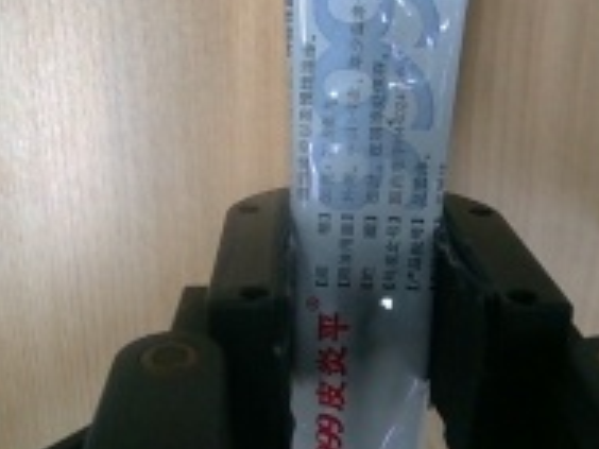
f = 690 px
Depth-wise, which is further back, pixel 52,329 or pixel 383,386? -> pixel 52,329
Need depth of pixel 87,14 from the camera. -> 6.4 in
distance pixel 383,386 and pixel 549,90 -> 4.4 in
